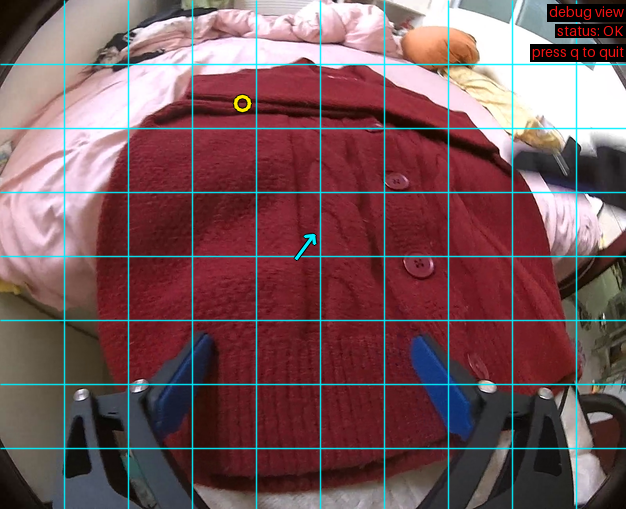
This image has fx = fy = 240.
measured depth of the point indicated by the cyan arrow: 152 mm
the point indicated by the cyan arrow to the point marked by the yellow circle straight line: 221 mm
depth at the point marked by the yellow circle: 241 mm
